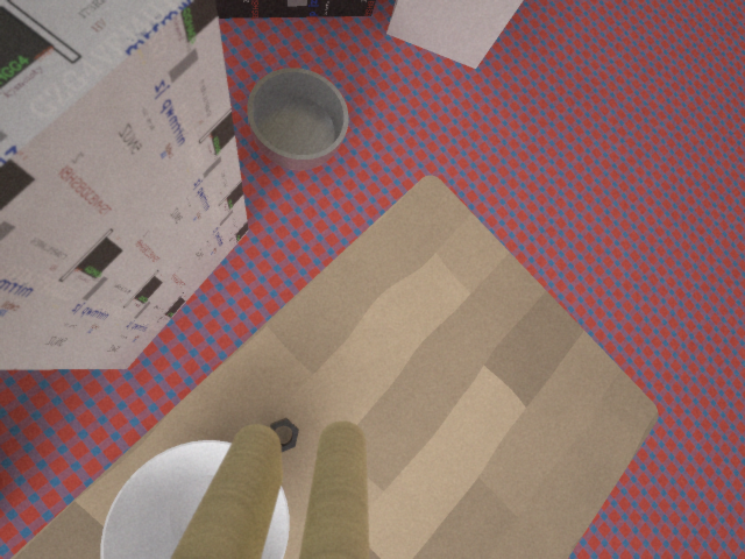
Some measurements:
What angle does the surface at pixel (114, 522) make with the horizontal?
around 69°
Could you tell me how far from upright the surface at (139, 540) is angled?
around 39°
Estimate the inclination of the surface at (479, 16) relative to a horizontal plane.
around 90°
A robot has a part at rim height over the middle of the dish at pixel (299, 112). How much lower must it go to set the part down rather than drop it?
around 2.1 centimeters
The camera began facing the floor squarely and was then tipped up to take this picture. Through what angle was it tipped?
around 17°
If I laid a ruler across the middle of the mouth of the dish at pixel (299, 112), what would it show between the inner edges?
around 5.5 centimeters
